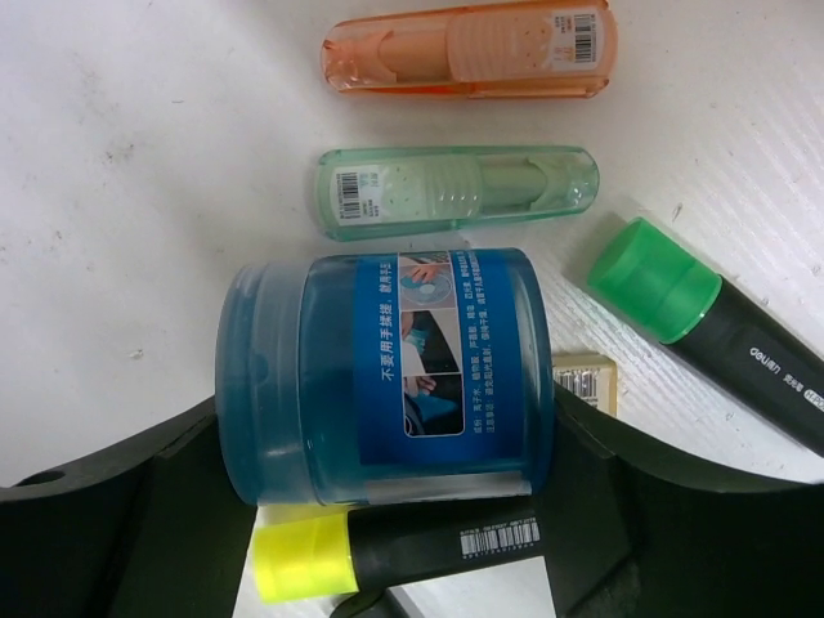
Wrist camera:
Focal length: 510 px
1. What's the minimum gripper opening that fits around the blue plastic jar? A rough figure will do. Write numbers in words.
Seven centimetres
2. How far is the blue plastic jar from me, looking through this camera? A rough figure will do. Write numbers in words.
Ten centimetres
